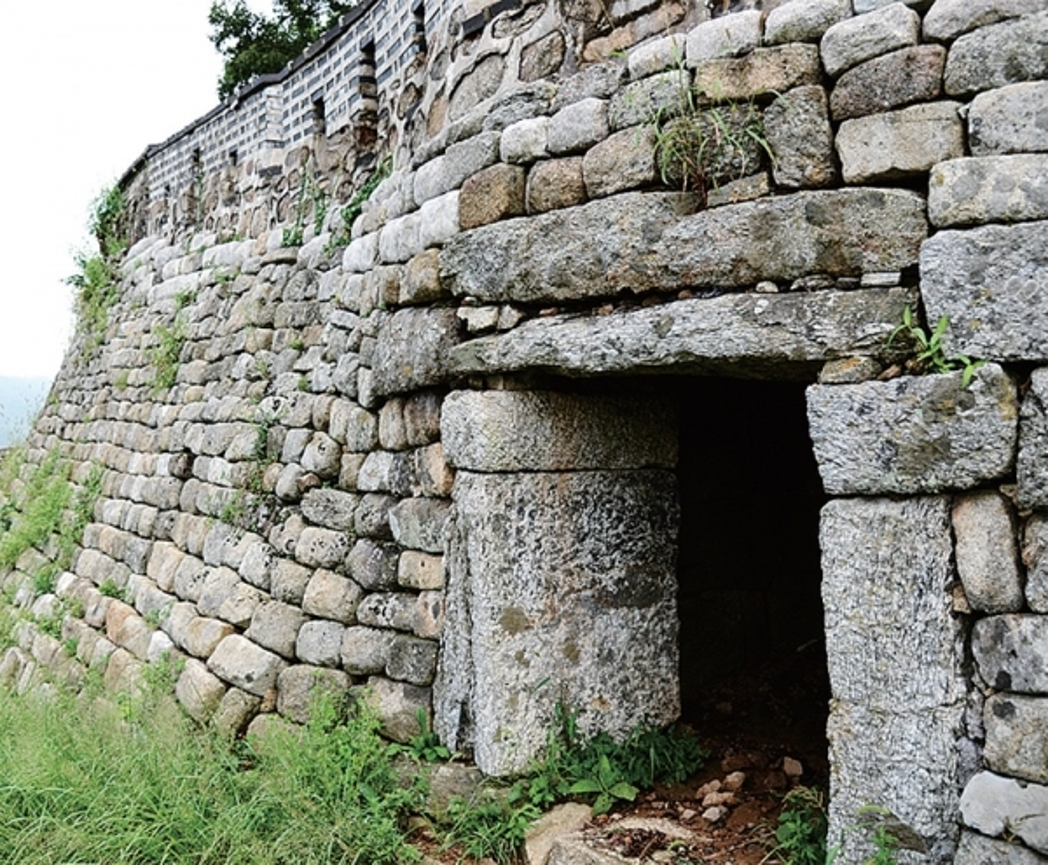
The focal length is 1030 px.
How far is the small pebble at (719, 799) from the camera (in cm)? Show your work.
Opposite edges: (702, 801), (736, 798)
Physical size ≈ 11.0 cm
Size in the image = √((736 - 702)² + (801 - 798)²) = 34 px
Depth = focal length × physical size / size in the image = 1030 × 11.0 / 34 = 333.2 cm
